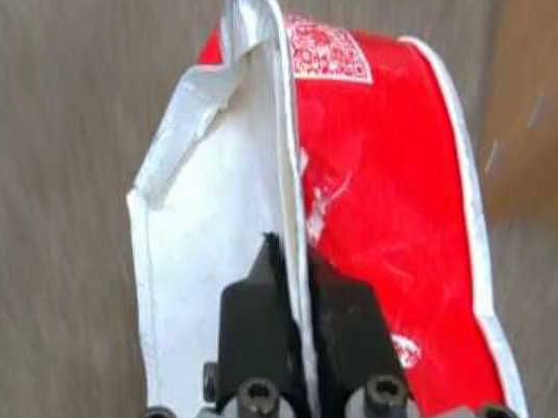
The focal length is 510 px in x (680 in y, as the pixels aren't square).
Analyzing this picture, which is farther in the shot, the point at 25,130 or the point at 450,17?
the point at 450,17

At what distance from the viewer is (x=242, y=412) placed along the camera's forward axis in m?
0.09

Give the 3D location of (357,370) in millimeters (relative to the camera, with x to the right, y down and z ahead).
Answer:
(14, 23, 95)

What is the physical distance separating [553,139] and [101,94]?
0.20 meters

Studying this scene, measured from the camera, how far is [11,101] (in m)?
0.23

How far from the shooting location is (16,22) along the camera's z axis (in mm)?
242

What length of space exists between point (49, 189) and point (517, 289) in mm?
234

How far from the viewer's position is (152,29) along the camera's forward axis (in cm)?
26.5

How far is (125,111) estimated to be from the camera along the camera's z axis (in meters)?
0.25

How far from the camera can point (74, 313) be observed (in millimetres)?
208

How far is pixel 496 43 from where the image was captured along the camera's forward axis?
0.32m

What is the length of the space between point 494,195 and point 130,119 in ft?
0.60

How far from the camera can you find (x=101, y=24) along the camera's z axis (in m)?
0.26

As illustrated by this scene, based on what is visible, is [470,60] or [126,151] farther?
[470,60]

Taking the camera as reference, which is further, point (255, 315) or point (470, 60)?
point (470, 60)

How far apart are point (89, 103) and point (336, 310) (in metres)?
0.18

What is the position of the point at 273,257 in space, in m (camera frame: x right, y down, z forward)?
(-0.002, 0.009, 0.127)
